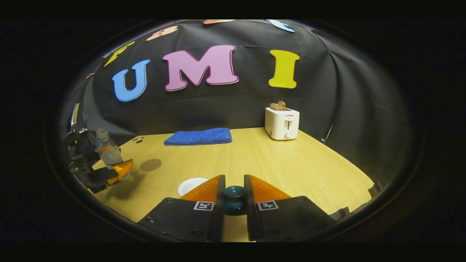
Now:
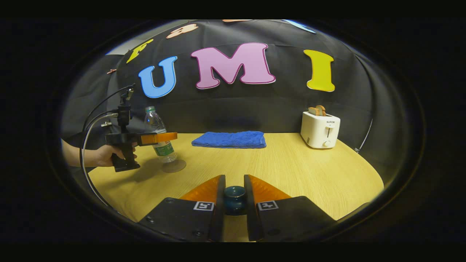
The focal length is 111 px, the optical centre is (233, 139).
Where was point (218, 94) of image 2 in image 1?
[185, 95]
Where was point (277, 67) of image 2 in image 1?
[241, 68]
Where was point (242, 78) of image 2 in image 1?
[208, 79]
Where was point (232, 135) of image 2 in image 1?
[200, 133]
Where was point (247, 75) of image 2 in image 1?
[212, 77]
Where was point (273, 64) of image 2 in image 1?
[238, 65]
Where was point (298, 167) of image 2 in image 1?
[263, 158]
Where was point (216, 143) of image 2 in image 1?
[185, 142]
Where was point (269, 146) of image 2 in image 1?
[235, 140]
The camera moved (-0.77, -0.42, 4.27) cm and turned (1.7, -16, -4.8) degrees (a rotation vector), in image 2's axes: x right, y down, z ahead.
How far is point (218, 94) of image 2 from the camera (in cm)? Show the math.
Match in image 1: (185, 95)
Lens distortion: too large to triangulate
Estimated depth: about 49.6 cm
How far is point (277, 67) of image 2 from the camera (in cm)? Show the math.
Match in image 1: (241, 68)
Lens distortion: too large to triangulate
Estimated depth: about 35.5 cm
